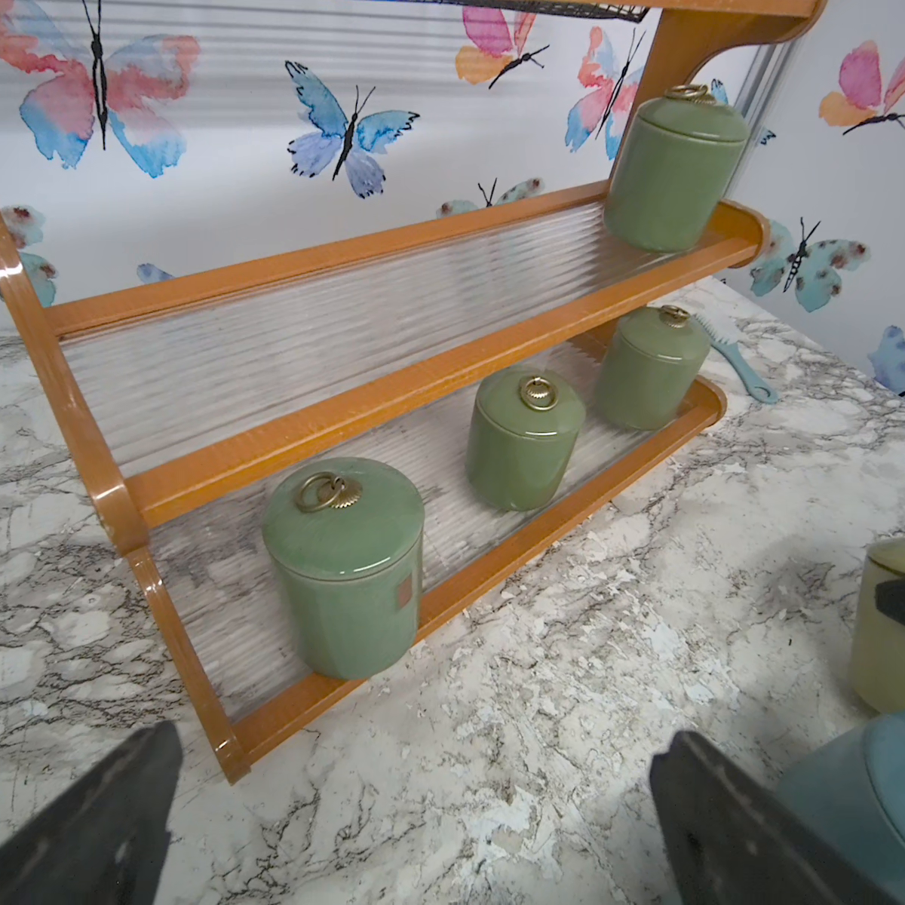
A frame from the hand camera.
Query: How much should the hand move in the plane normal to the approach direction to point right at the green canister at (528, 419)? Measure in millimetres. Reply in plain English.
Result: The sideways and vertical offset from the gripper's axis to the green canister at (528, 419) is 75 millimetres to the right and 37 millimetres down.
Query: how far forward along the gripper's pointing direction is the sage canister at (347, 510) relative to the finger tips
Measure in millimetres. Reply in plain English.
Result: The remaining forward travel before the fingers are even with the sage canister at (347, 510) is 141 millimetres.
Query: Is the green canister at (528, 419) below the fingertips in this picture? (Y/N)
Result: N.
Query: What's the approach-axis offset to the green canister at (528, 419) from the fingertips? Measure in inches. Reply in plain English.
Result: The axial distance from the jaws to the green canister at (528, 419) is 9.4 inches.
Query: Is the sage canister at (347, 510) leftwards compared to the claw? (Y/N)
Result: Y
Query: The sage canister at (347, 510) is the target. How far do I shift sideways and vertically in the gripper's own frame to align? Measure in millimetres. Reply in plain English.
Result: The alignment correction needed for the sage canister at (347, 510) in the gripper's frame is 30 millimetres to the left and 40 millimetres down.
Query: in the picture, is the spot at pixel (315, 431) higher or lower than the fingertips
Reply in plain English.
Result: In the picture, the spot at pixel (315, 431) appears higher than the fingertips.
